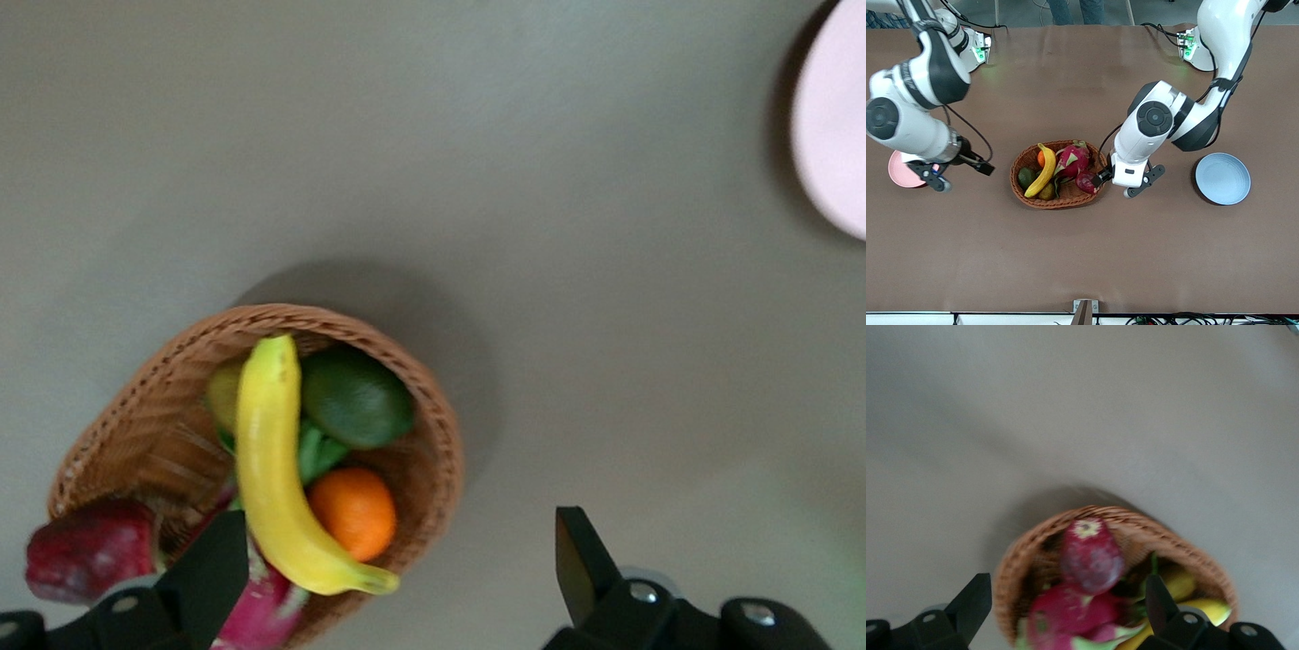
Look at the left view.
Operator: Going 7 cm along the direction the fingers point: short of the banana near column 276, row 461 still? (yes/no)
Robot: yes
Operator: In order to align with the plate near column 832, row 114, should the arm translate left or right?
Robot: right
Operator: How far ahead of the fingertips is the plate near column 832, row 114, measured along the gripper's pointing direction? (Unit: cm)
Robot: 21.2 cm
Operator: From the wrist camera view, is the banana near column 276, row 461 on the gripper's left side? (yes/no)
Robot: yes
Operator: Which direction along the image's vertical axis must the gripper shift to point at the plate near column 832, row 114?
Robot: up
